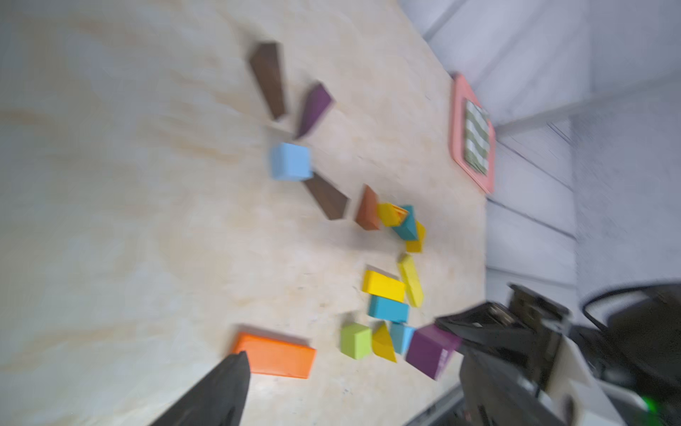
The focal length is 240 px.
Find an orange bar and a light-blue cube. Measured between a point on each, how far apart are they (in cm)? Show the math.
Orange bar: pixel (275, 357), depth ≈ 23.4 cm
Light-blue cube: pixel (289, 157), depth ≈ 23.6 cm
Difference across the image ≈ 18.4 cm
Depth difference = 23.6 − 23.4 = 0.2 cm
Distance = √(difference across the image² + depth difference²) = √(18.4² + 0.2²) = 18.4 cm
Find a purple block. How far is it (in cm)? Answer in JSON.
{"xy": [433, 345], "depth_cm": 18.7}
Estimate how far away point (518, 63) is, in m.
0.599
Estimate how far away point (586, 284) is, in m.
0.623
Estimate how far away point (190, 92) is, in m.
0.203
